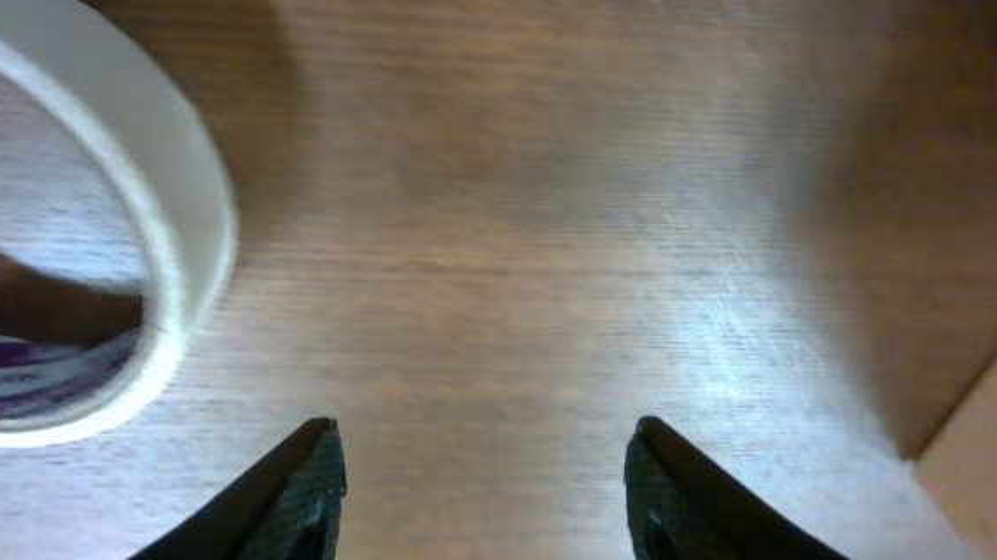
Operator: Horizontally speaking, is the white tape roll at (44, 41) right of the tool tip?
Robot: No.
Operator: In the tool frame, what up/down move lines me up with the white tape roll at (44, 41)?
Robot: 6.2 cm up.
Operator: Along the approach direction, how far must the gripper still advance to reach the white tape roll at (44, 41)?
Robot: 2.2 cm.
